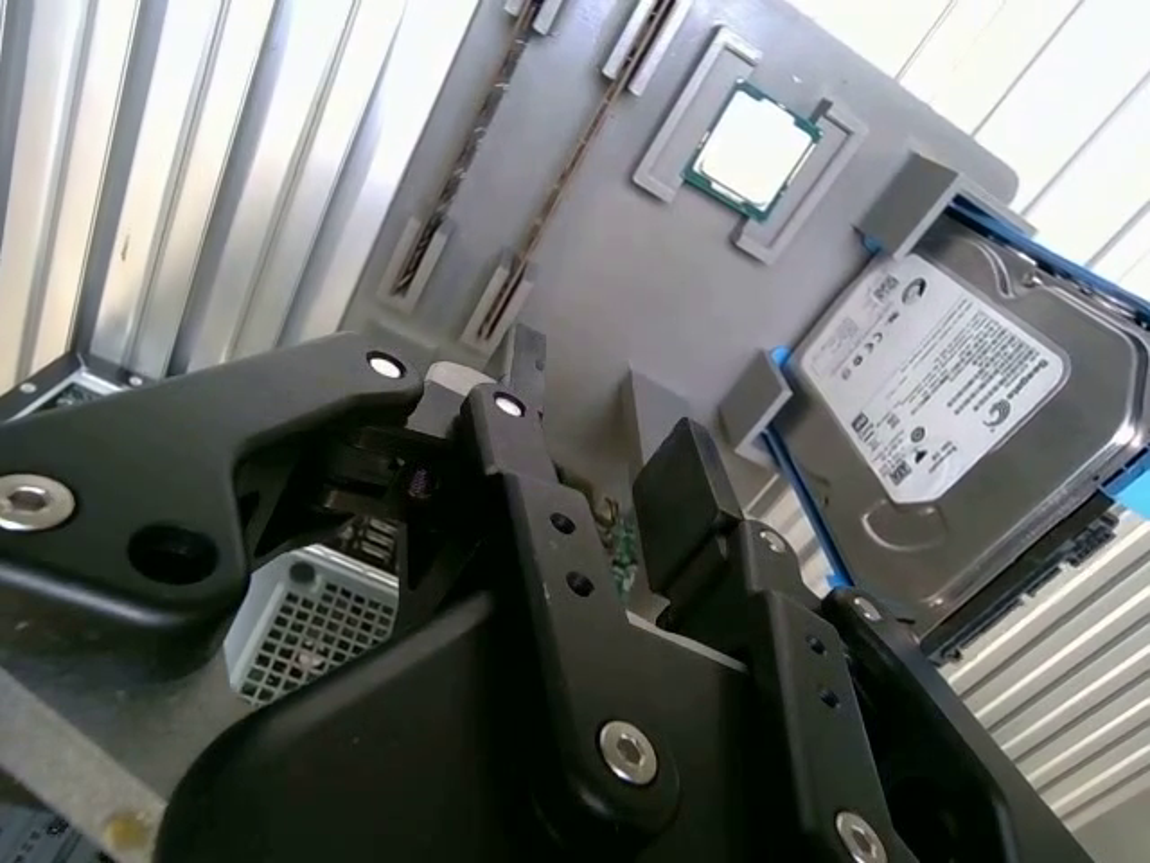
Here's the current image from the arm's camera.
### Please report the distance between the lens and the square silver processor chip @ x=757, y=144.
around 25.2 cm

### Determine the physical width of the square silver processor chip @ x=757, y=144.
around 3.5 cm

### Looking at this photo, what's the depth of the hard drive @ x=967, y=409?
around 20.4 cm

